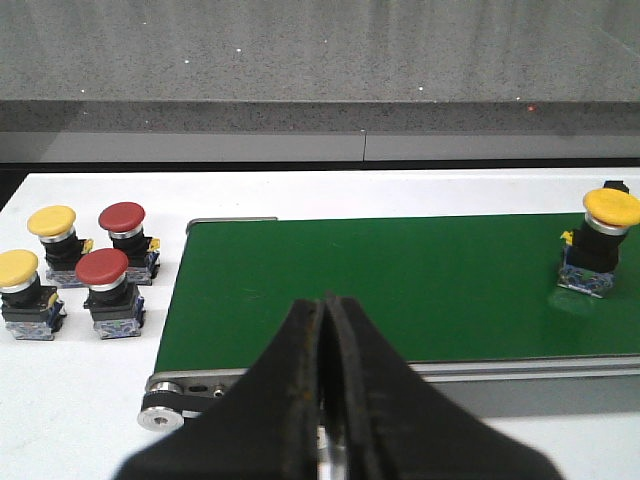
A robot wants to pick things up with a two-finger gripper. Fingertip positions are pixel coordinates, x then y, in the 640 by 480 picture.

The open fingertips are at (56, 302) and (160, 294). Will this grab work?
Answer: Yes

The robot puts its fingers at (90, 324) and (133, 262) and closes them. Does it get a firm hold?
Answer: Yes

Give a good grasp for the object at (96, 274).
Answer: [[72, 305], [148, 275]]

